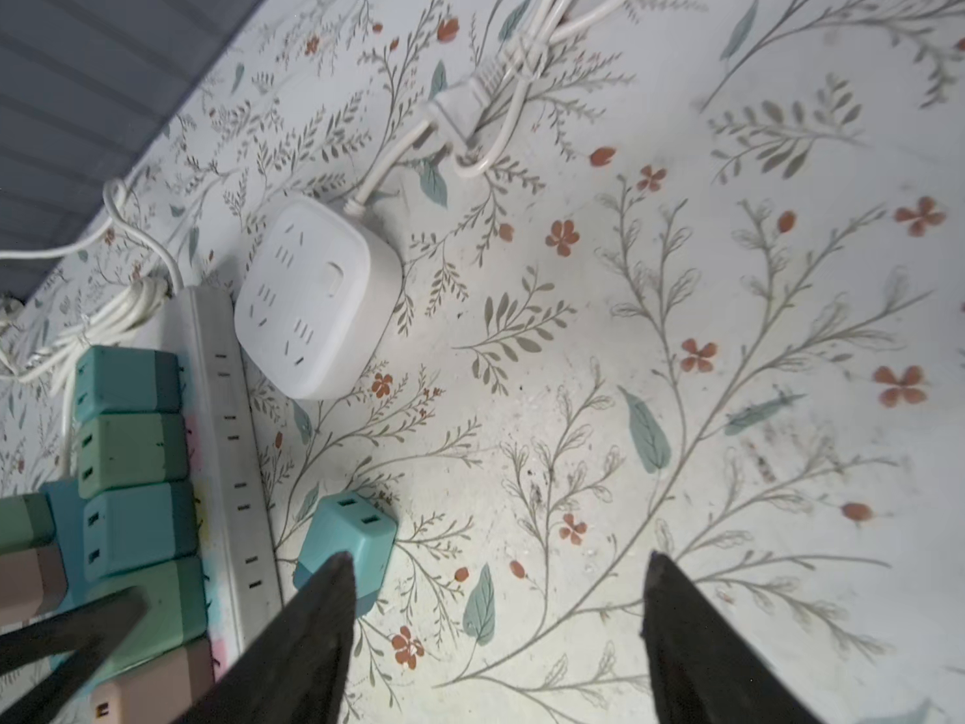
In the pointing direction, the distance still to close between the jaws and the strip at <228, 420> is 172 millimeters.
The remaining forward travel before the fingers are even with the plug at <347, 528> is 93 millimeters.
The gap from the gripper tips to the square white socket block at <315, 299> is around 194 millimeters.
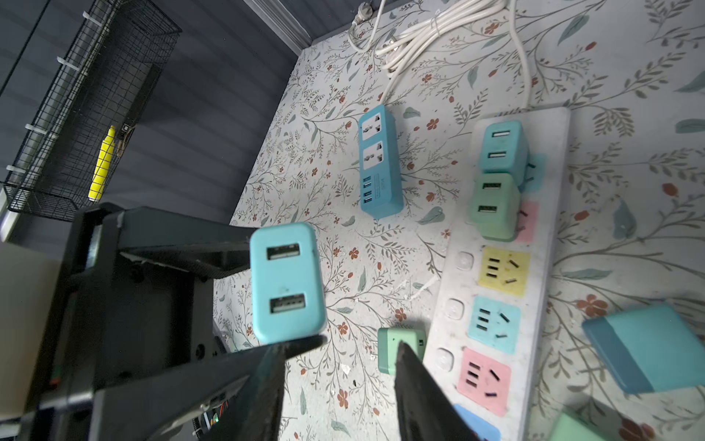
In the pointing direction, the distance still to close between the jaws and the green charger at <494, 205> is 107 millimeters.
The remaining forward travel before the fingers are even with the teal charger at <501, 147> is 134 millimeters.
